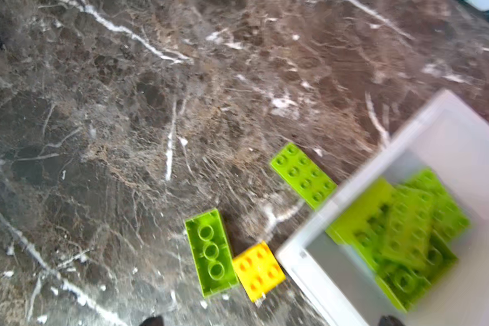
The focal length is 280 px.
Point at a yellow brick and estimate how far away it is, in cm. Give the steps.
Location: (259, 272)
Endpoints: (240, 280), (276, 261)
Size in pixels = √((276 - 240)² + (280 - 261)²) = 41 px
Actual size ≈ 3.2 cm
Depth = focal length × actual size / size in pixels = 280 × 3.2 / 41 = 21.9 cm
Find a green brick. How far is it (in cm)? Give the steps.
Location: (206, 233)
Endpoints: (193, 257), (229, 248)
Size in pixels = √((229 - 193)² + (257 - 248)²) = 37 px
Actual size ≈ 3.2 cm
Depth = focal length × actual size / size in pixels = 280 × 3.2 / 37 = 24.2 cm
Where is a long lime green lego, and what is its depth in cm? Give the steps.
Location: (311, 183)
Endpoints: (291, 186), (314, 163)
Size in pixels = √((314 - 291)² + (186 - 163)²) = 33 px
Actual size ≈ 3.1 cm
Depth = focal length × actual size / size in pixels = 280 × 3.1 / 33 = 26.3 cm
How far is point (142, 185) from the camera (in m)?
0.283
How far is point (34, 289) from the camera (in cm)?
25.8
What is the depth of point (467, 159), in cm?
23.2
